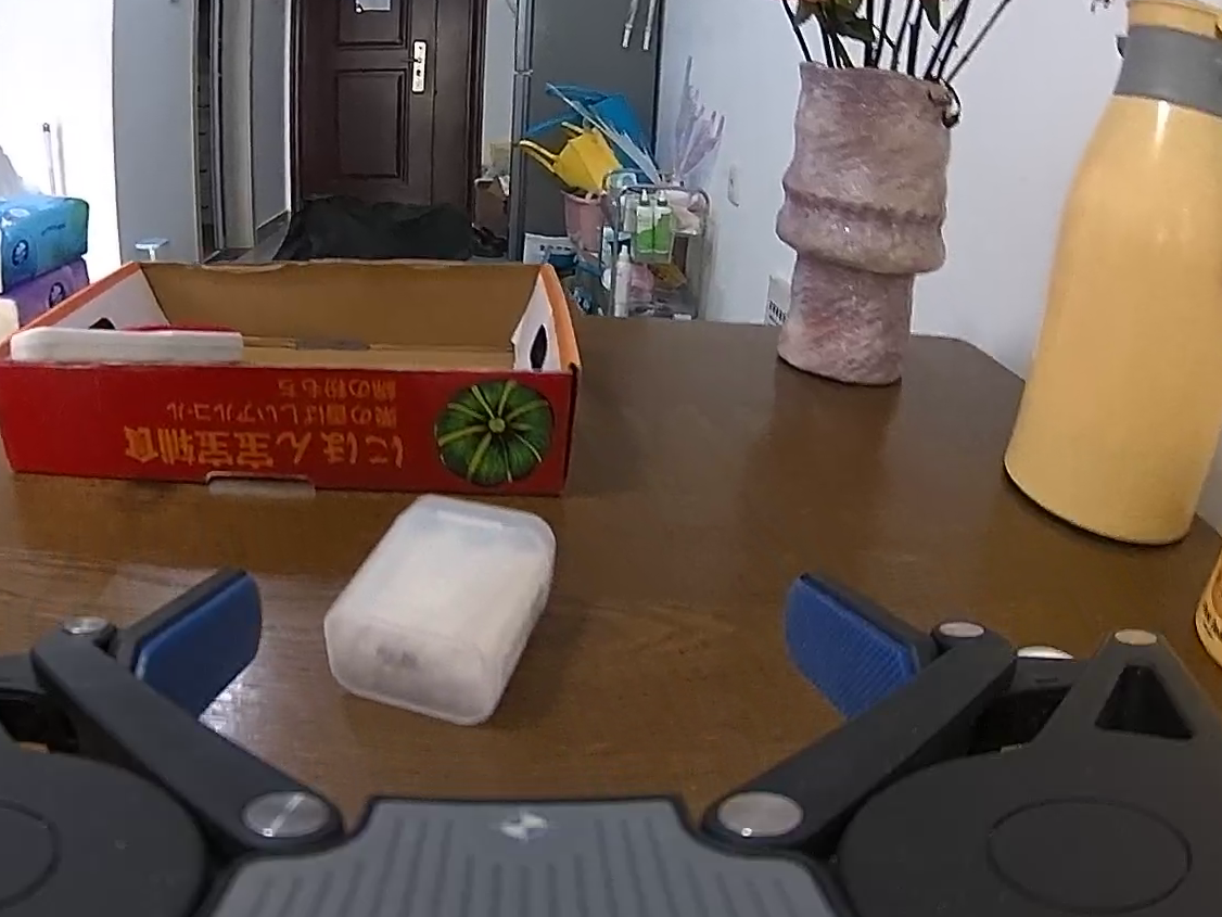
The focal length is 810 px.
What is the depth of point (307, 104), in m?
4.584
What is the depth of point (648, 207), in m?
1.978
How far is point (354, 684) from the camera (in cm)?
27.2
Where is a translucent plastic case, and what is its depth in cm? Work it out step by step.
Pixel: (444, 603)
Endpoints: (360, 564), (527, 644)
Span in pixels = sqrt((527 - 360)^2 + (644 - 564)^2) = 185 px
Physical span ≈ 6.8 cm
Depth = focal length * physical span / span in pixels = 810 * 6.8 / 185 = 29.8 cm
